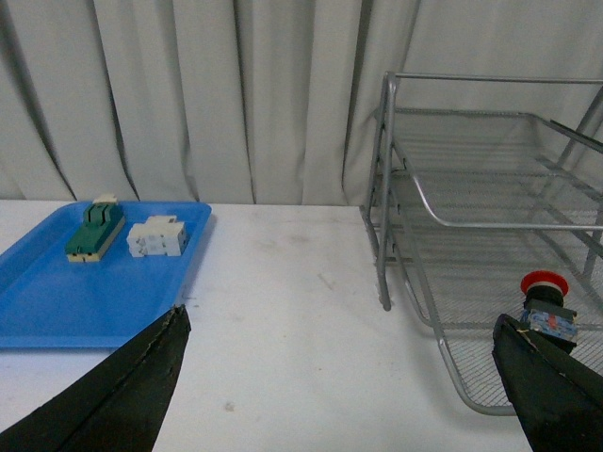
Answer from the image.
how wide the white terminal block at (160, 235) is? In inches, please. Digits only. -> 3.2
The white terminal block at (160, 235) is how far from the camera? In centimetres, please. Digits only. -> 54.7
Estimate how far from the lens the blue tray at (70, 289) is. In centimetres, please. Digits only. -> 50.9
